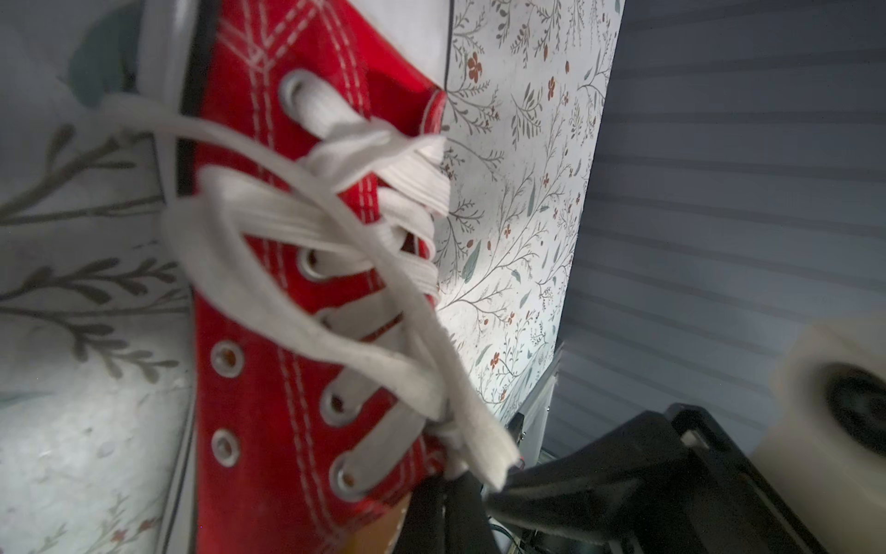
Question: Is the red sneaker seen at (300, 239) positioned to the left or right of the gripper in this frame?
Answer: left

